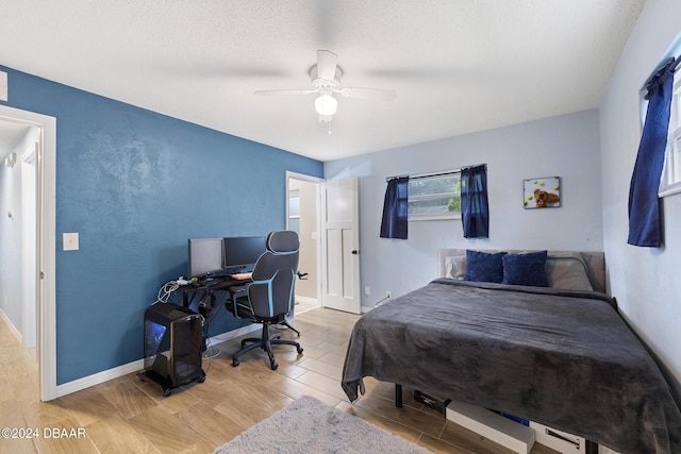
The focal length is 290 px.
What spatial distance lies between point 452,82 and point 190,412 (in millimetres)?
3092

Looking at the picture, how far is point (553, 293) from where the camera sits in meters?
2.49

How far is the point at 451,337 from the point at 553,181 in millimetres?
2378

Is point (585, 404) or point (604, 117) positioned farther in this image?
point (604, 117)

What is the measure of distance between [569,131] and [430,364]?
284cm

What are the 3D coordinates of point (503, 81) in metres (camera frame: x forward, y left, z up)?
(2.30, -1.29, 1.15)

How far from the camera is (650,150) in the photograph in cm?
149

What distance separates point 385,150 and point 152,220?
9.87 feet

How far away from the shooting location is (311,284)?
5.02m

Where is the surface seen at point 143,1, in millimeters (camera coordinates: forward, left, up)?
(1478, 998, 1140)

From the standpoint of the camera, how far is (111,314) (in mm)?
2477

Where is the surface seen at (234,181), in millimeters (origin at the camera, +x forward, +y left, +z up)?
(3488, 1263, 546)

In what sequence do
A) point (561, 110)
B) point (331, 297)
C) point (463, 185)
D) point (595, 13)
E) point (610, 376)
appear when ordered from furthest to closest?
point (331, 297) > point (463, 185) > point (561, 110) > point (595, 13) > point (610, 376)

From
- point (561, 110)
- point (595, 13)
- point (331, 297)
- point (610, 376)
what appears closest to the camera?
point (610, 376)

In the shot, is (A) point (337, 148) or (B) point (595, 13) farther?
(A) point (337, 148)

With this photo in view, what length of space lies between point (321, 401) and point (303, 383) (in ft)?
1.04

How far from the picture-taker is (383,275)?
4172 mm

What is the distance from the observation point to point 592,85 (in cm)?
239

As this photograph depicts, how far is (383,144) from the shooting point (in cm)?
396

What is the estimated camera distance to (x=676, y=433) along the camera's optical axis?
3.77 feet

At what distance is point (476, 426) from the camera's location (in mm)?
1737

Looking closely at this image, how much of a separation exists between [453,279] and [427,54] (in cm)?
223

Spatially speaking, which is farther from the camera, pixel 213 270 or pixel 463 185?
pixel 463 185
